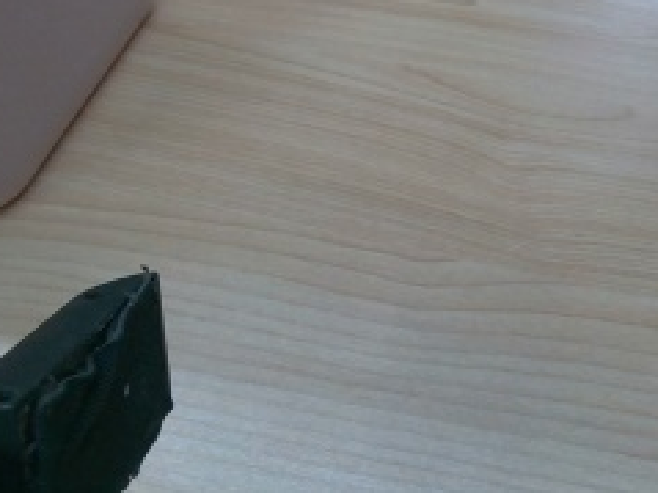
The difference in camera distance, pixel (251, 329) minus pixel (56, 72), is -3 cm.
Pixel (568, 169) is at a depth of 22 cm.
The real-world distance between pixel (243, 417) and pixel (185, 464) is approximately 2 cm.
